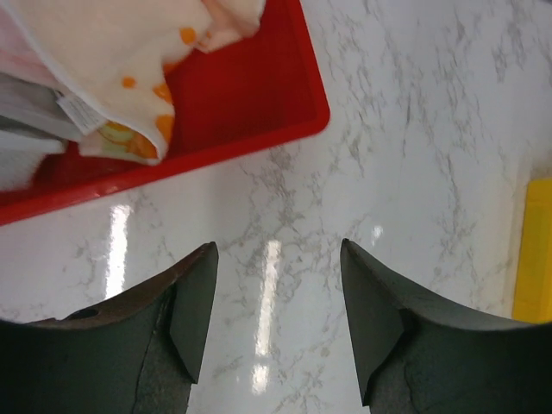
* **sideways offset of the red tray @ 251,95 from fingertips (centimetres; use signs: + is left):** 3.1
* **side offset the cream towel @ 111,60 (centimetres; positive means left):** 13.2
* **the grey-white cloth @ 21,100 left-right offset (centimetres; positive means left):** 20.0
